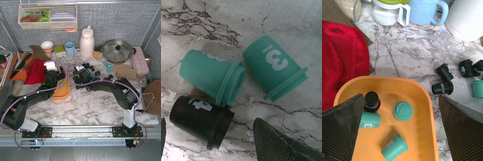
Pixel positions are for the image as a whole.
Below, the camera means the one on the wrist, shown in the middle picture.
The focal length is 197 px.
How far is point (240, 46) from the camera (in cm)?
16.1
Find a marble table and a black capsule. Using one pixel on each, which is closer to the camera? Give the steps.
Marble table: at (201, 25), depth ~ 16.1 cm
Black capsule: at (199, 119), depth ~ 13.9 cm
Depths: 13.9 < 16.1
Answer: black capsule
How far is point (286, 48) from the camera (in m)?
0.16
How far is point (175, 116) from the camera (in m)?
0.14
